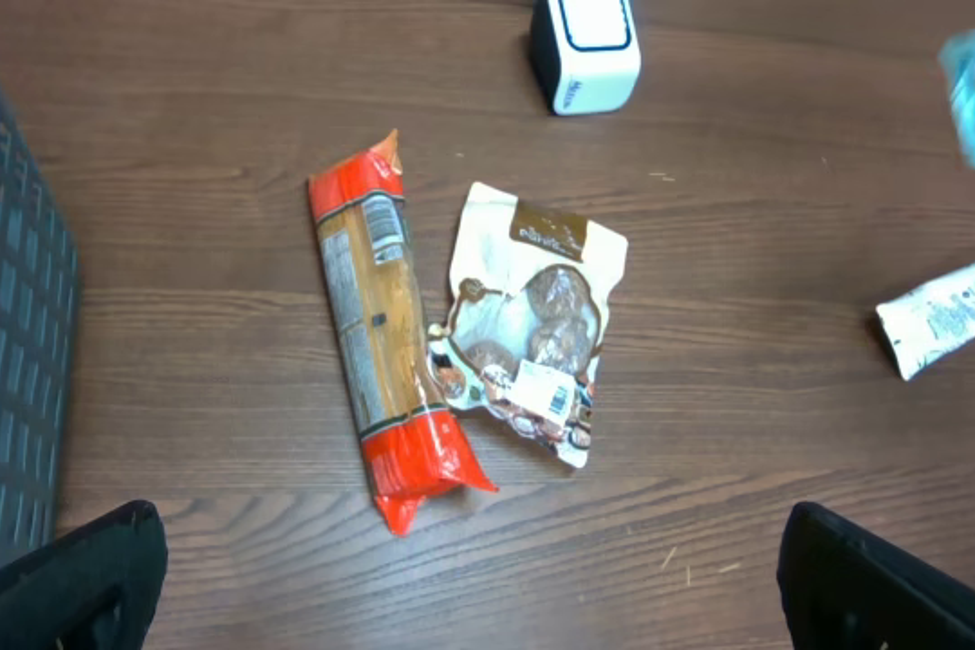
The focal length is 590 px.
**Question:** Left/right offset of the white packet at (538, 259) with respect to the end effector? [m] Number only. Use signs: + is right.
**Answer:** 0.06

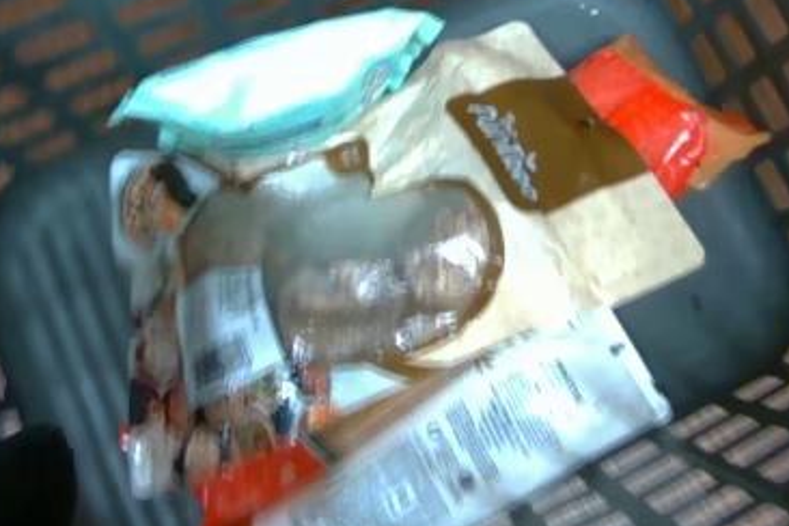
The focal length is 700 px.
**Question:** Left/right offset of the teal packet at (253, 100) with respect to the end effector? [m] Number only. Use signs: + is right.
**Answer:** -0.07

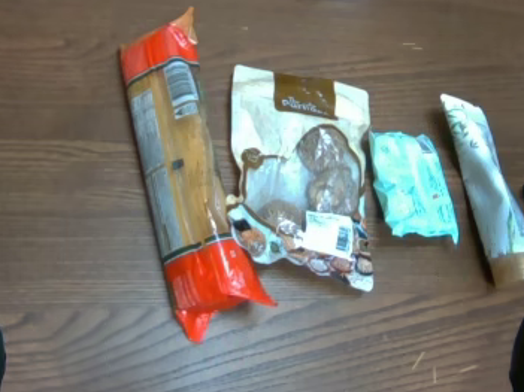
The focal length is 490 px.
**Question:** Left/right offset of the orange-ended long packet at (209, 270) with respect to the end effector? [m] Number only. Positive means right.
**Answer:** -0.03

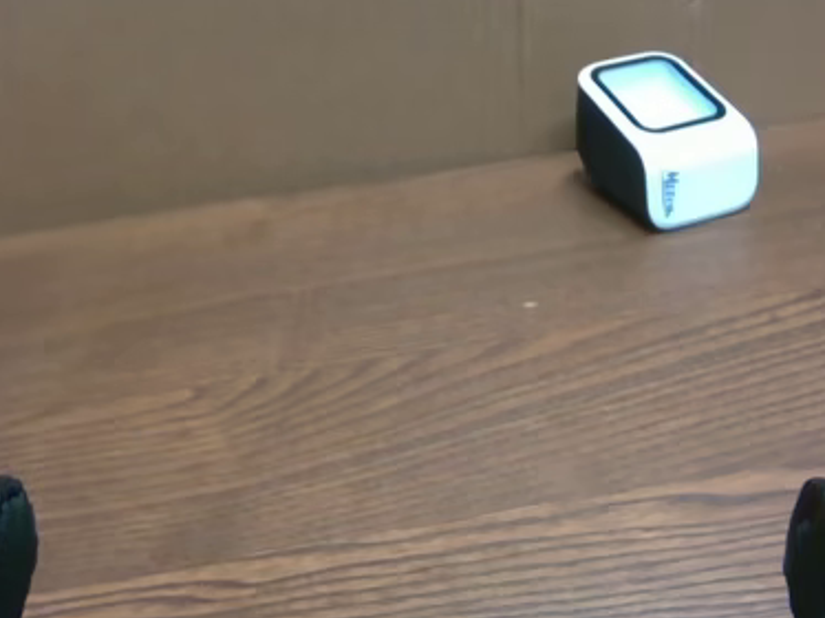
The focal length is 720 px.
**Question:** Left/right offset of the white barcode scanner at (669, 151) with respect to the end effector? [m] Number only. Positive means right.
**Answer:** 0.17

